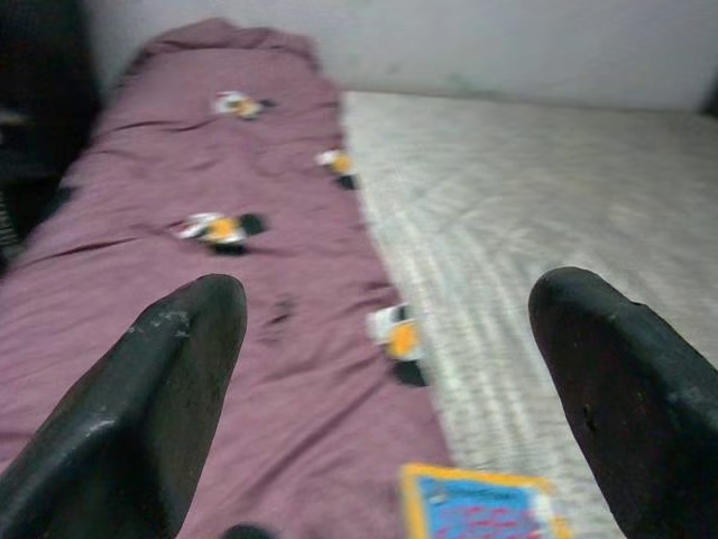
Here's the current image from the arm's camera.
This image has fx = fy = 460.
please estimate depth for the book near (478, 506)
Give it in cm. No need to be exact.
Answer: 38 centimetres
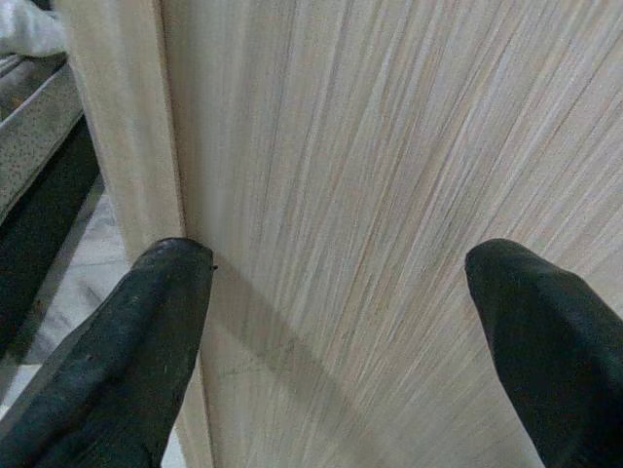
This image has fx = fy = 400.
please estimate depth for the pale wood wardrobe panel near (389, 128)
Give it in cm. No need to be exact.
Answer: 9 centimetres
